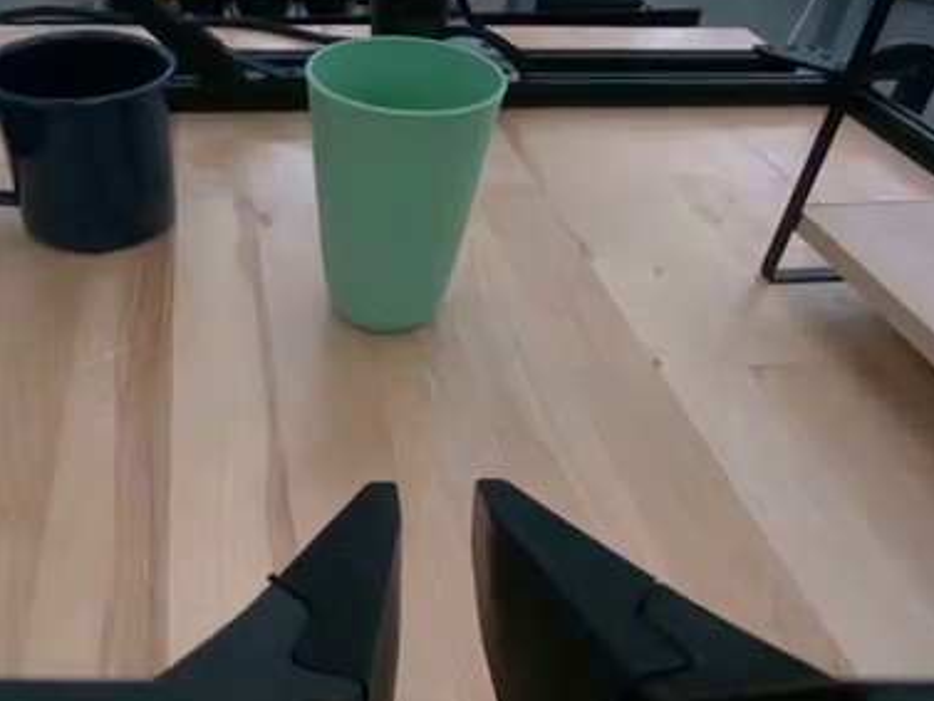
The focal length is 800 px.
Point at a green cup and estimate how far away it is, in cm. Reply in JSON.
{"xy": [402, 174], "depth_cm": 33.1}
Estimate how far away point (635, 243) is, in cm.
47.9
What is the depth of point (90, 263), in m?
0.434
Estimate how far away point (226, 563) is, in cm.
29.6
